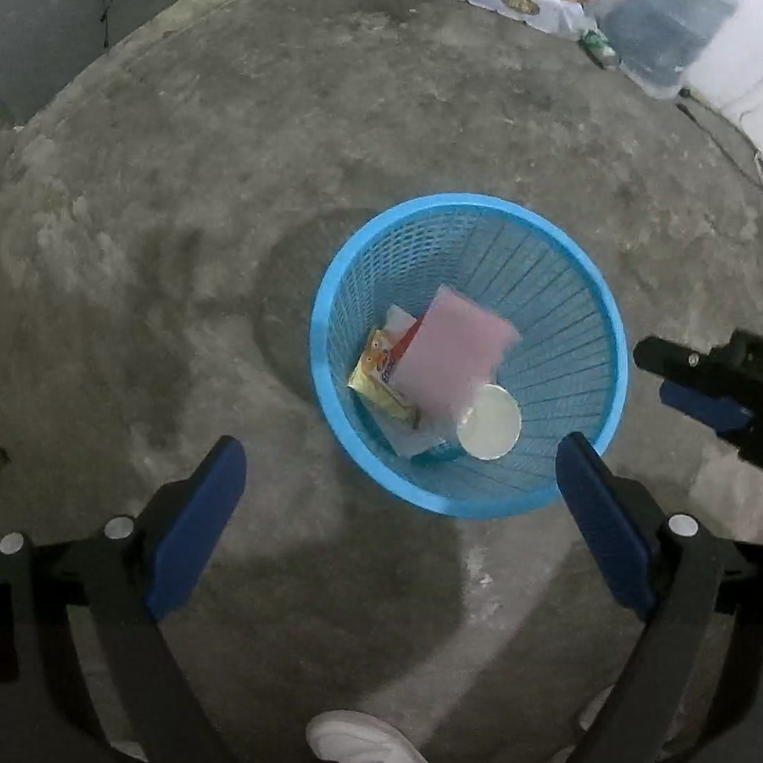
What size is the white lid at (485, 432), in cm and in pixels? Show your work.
Actual size ~ 7.1 cm
Edges: (471, 456), (511, 394)
Size in the image = sqrt((511 - 471)**2 + (456 - 394)**2) = 74 px
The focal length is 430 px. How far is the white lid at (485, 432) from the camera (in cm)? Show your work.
Depth = focal length * actual size / size in the image = 430 * 7.1 / 74 = 41.3 cm
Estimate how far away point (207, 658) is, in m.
0.366
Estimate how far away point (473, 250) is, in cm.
40.1
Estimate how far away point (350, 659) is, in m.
0.399
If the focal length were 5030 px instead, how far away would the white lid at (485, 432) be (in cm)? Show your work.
Depth = focal length * actual size / size in the image = 5030 * 7.1 / 74 = 482.6 cm
